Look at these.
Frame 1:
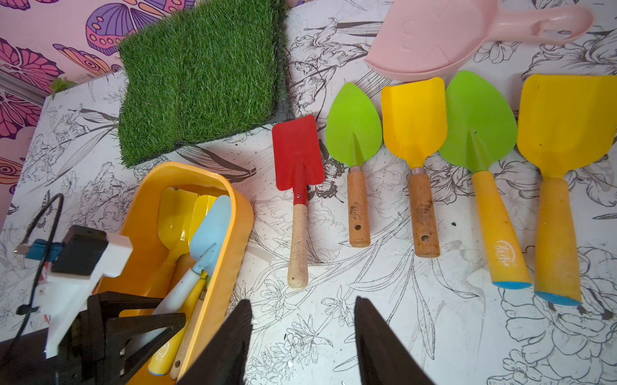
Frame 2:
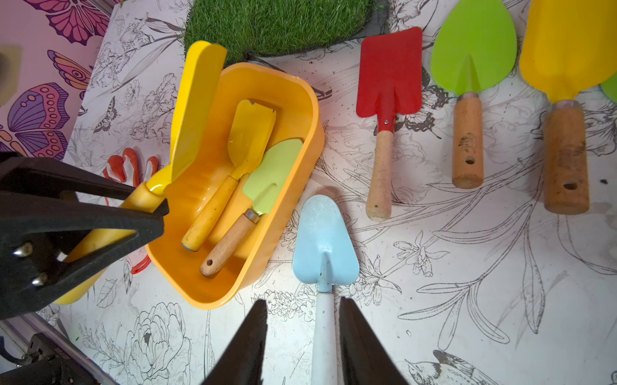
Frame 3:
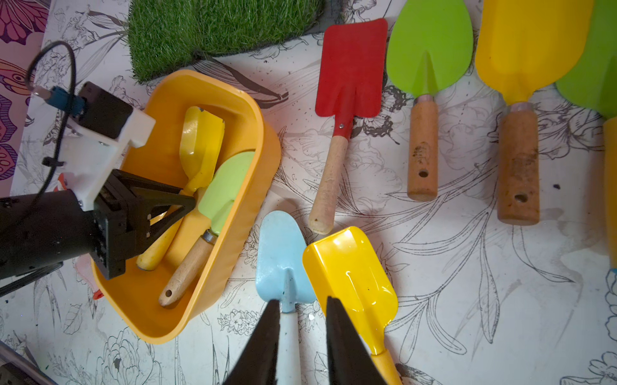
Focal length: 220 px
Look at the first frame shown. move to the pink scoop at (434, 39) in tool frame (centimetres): right: 16.8; up: 12.4; forward: 27.1
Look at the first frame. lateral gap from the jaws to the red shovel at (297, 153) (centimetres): left: 1.0
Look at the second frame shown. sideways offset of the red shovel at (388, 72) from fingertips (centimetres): right: 9.4
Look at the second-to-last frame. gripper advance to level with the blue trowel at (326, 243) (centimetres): 12.5
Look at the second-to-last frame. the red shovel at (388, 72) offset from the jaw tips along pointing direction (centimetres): 21.0
